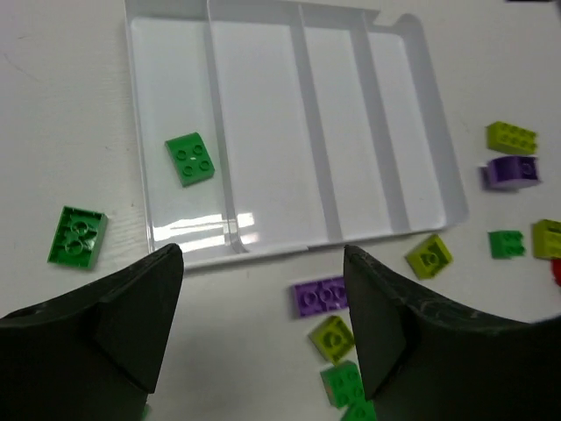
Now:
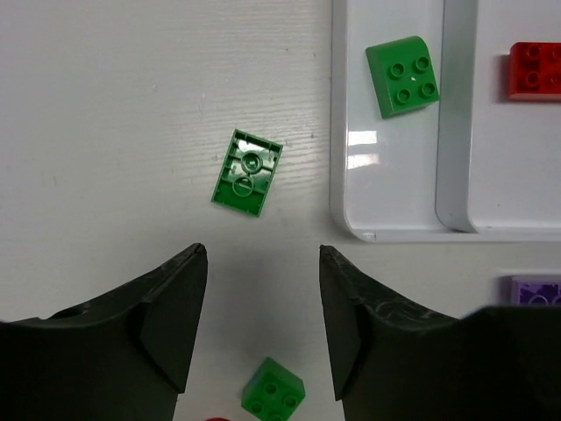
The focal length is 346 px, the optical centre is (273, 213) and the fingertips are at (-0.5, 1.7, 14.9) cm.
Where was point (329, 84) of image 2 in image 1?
[140, 168]
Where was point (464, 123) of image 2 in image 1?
[229, 185]
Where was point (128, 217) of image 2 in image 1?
out of view
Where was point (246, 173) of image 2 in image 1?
[76, 237]
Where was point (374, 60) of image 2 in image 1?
[170, 149]
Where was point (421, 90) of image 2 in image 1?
[200, 165]
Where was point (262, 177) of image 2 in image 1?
[89, 238]
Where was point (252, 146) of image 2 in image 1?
[80, 216]
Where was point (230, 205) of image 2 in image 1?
[64, 263]
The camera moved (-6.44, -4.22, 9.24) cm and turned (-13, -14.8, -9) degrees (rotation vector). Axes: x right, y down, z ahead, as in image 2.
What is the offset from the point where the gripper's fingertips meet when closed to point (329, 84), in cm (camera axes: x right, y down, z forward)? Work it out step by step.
Match in image 1: (140, 168)
Lens distortion: small
Corrected for the turn = (140, 168) rotated by (13, 14.8, 9) degrees = (245, 76)
Disparity in x = 245 - 329 = -84 px
Pixels from centre = 245 - 273 = -28 px
Depth = (focal length * move right - pixels from centre * move ahead) / disparity = (346 * (-6.44) - (-28) * 9.24) / (-84) = (-2228.24 - (-258.72)) / (-84) = -1969.52 / (-84) = 23.4 cm
Right of the camera = (x - centre x) * depth / focal length = (329 - 273) * 23.4 / 346 = 3.8 cm
Down from the camera = (y - centre y) * depth / focal length = (84 - 213) * 23.4 / 346 = -8.7 cm
Offset = (right, down, depth) - fingertips = (3.8, -8.7, 23.4) - (-0.5, 1.7, 14.9) = (4.3, -10.4, 8.5) cm
Between the fingers? no
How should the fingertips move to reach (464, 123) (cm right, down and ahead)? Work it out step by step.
Match in image 1: (229, 185)
Lens distortion: small
Corrected for the turn = (229, 185) rotated by (13, 14.8, 9) degrees = (331, 103)
Disparity in x = 331 - 464 = -133 px
Pixels from centre = 331 - 273 = 58 px
Depth = (focal length * move right - pixels from centre * move ahead) / disparity = (346 * (-6.44) - 58 * 9.24) / (-133) = (-2228.24 - 535.92) / (-133) = -2764.16 / (-133) = 20.8 cm
Right of the camera = (x - centre x) * depth / focal length = (464 - 273) * 20.8 / 346 = 11.5 cm
Down from the camera = (y - centre y) * depth / focal length = (123 - 213) * 20.8 / 346 = -5.4 cm
Offset = (right, down, depth) - fingertips = (11.5, -5.4, 20.8) - (-0.5, 1.7, 14.9) = (12.0, -7.1, 5.9) cm
Between the fingers? no
